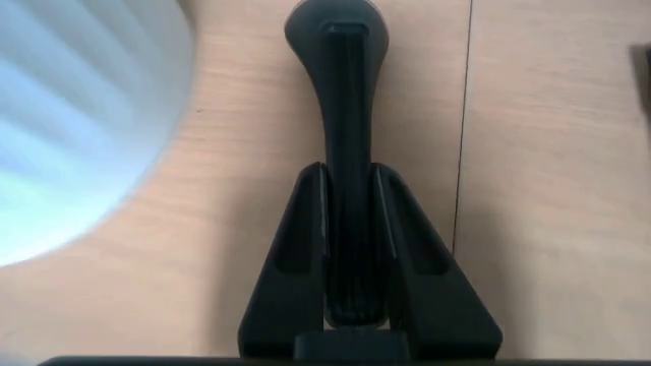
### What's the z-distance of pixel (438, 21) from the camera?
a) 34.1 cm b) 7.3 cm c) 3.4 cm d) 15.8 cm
d

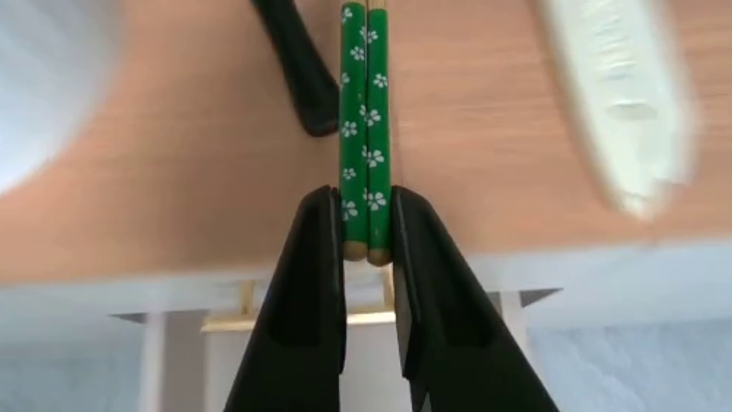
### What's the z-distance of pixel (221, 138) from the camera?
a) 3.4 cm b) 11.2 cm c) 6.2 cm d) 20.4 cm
d

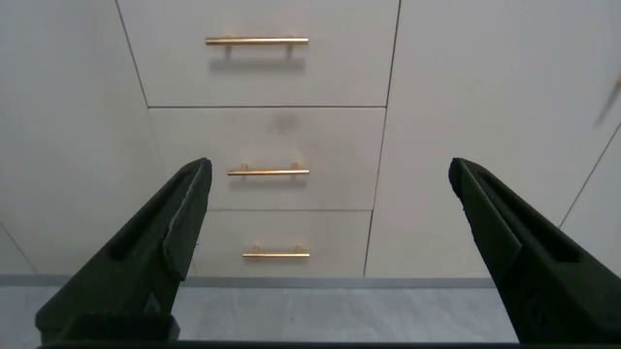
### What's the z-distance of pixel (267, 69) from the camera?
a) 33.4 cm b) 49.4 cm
b

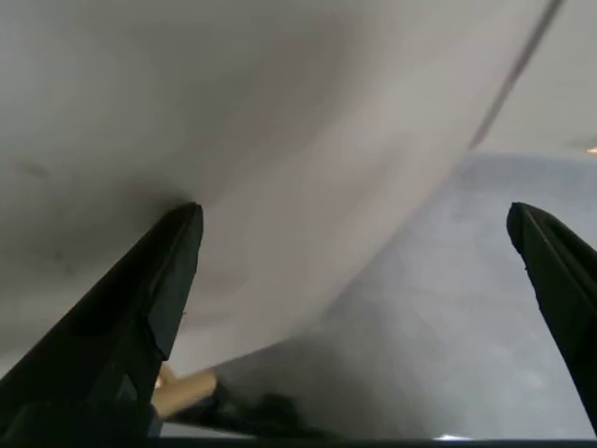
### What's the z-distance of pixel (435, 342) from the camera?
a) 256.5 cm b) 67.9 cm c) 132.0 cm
b

